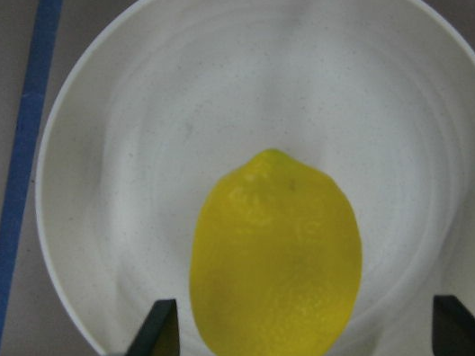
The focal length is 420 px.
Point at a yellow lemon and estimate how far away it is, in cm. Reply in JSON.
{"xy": [276, 266], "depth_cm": 13.5}
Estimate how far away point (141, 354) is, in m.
0.112
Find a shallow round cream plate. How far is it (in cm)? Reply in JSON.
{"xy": [309, 57], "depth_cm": 18.4}
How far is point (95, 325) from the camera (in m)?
0.178
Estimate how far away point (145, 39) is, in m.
0.168
